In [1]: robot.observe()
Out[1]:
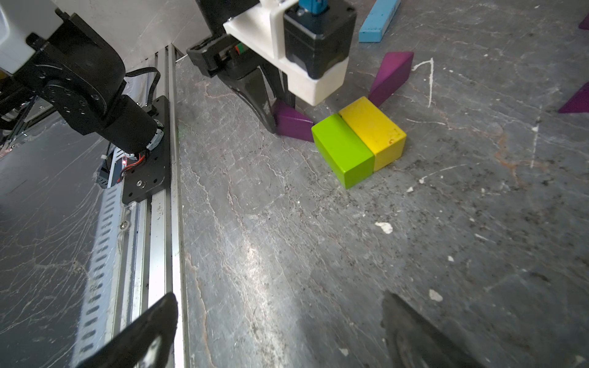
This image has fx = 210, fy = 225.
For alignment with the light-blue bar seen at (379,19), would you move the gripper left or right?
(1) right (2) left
(1)
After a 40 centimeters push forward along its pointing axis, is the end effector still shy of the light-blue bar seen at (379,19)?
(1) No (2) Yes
(1)
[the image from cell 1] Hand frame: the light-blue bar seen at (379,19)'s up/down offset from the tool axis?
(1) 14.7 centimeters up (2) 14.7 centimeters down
(1)
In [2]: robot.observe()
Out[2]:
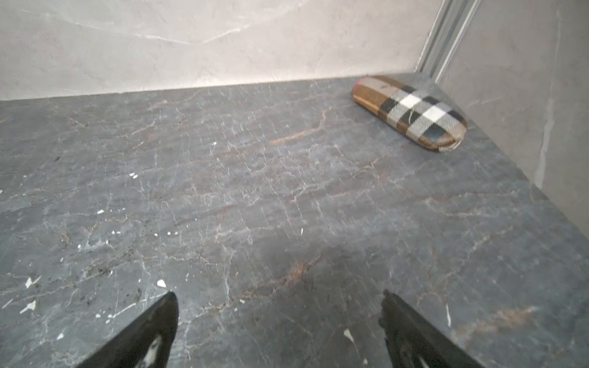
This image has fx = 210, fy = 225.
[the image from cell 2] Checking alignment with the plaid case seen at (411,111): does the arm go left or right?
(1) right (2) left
(1)
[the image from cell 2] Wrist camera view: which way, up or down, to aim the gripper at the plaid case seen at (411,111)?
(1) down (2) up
(2)
